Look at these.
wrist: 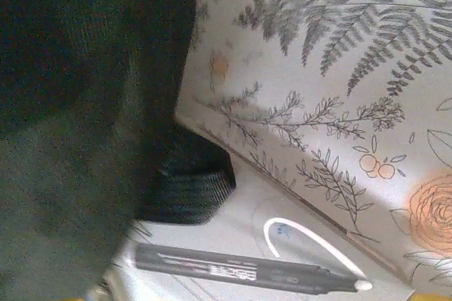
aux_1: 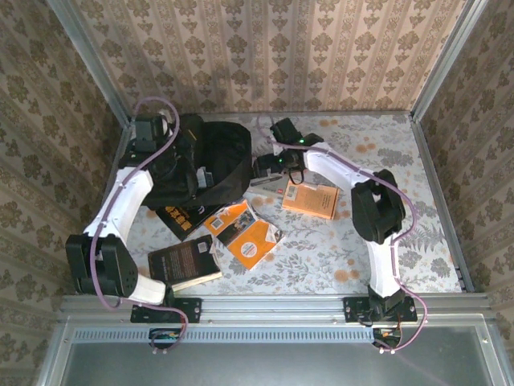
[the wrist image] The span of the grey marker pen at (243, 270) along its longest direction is 121 mm.
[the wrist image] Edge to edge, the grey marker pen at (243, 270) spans 13 mm.
